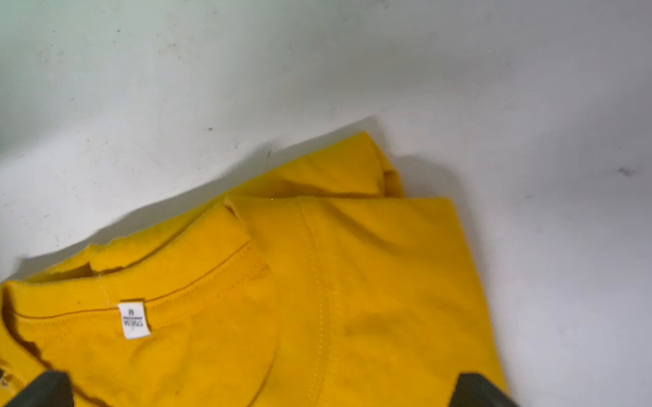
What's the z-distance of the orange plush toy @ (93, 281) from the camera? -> No orange plush toy in view, so I can't say.
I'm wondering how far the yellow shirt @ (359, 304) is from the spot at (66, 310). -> Around 5.5 inches.
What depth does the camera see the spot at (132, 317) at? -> Around 6.9 inches.
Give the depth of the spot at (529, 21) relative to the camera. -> Around 5.2 inches.
